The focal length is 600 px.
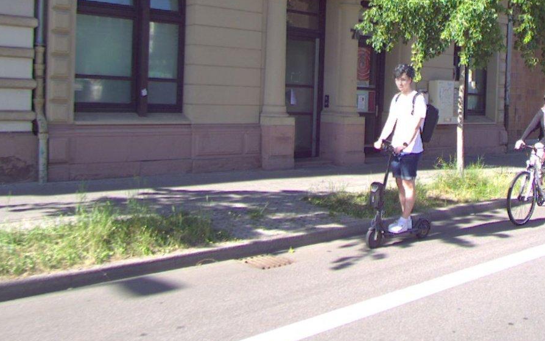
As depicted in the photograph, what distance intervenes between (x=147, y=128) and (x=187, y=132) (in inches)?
29.2

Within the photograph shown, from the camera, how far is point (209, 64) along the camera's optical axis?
35.1 feet

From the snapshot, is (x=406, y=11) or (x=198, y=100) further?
(x=198, y=100)

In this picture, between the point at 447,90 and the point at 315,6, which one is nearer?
the point at 315,6

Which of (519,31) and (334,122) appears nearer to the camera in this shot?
(519,31)

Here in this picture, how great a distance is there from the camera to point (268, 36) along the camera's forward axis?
11299mm

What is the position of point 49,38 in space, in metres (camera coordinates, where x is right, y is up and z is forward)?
(-3.34, 1.92, 9.21)

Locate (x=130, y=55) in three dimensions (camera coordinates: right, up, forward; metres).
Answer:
(-2.44, 1.90, 10.43)

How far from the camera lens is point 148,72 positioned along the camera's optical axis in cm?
1057

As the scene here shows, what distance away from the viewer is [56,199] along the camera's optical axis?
26.6ft

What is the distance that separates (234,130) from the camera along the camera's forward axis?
434 inches

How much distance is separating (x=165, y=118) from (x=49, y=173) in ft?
6.73

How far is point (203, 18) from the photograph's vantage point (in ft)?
34.4

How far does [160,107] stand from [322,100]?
3747mm

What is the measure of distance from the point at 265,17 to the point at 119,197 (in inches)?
183

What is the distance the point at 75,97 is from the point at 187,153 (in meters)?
2.03

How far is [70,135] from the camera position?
943cm

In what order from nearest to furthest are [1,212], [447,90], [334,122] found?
[1,212] < [334,122] < [447,90]

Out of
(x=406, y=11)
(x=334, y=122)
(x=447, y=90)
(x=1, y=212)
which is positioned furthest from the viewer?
(x=447, y=90)

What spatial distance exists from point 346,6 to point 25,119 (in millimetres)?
6503

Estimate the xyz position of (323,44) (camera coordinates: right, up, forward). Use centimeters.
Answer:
(109, 257, 1269)

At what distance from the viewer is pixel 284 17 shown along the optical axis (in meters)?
14.0

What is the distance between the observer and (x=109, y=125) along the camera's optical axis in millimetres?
9830
